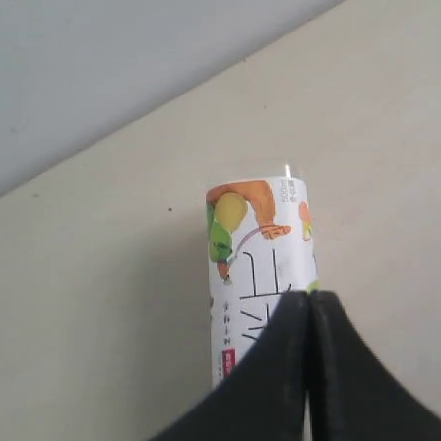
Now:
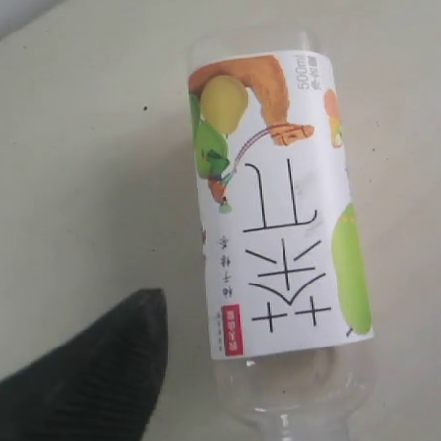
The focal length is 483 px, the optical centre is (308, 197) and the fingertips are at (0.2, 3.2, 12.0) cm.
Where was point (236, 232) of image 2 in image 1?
[235, 299]
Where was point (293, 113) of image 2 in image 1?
[277, 218]
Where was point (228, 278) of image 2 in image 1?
[228, 331]
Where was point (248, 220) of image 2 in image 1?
[244, 290]
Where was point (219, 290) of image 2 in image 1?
[221, 340]
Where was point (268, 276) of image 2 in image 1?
[255, 329]
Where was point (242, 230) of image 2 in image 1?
[239, 297]
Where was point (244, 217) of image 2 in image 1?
[241, 288]
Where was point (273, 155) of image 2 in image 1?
[262, 246]
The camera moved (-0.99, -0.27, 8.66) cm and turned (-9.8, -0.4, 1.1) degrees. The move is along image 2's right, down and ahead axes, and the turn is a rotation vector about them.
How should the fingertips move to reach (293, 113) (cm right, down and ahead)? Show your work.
Match in image 1: (277, 218)
Lens distortion: small
Without the rotation = (277, 218) rotated by (9.8, 0.4, -1.1) degrees = (280, 136)
Parallax in y = 136 - 113 = 23 px
Pixels from centre = 136 - 197 = -61 px
Depth = (focal length * move down - pixels from centre * move ahead) / parallax = (483 * (-0.27) - (-61) * 8.66) / 23 = (-130.41 - (-528.26)) / 23 = 397.85 / 23 = 17.3 cm
Right of the camera = (x - centre x) * depth / focal length = (293 - 308) * 17.3 / 483 = -0.5 cm
Down from the camera = (y - centre y) * depth / focal length = (113 - 197) * 17.3 / 483 = -3.0 cm
From the fingertips = (right, down, depth) - fingertips = (-0.5, -3.0, 17.3) - (0.2, 3.2, 12.0) = (-0.7, -6.2, 5.3) cm
Between the fingers? no
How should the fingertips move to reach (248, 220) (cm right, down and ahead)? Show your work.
Match in image 1: (244, 290)
Lens distortion: small
Without the rotation = (244, 290) rotated by (9.8, 0.4, -1.1) degrees = (250, 207)
Parallax in y = 207 - 220 = -13 px
Pixels from centre = 207 - 197 = 10 px
Depth = (focal length * move down - pixels from centre * move ahead) / parallax = (483 * (-0.27) - 10 * 8.66) / (-13) = (-130.41 - 86.6) / (-13) = -217.01 / (-13) = 16.7 cm
Right of the camera = (x - centre x) * depth / focal length = (248 - 308) * 16.7 / 483 = -2.1 cm
Down from the camera = (y - centre y) * depth / focal length = (220 - 197) * 16.7 / 483 = 0.8 cm
From the fingertips = (right, down, depth) - fingertips = (-2.1, 0.8, 16.7) - (0.2, 3.2, 12.0) = (-2.3, -2.4, 4.7) cm
Between the fingers? no
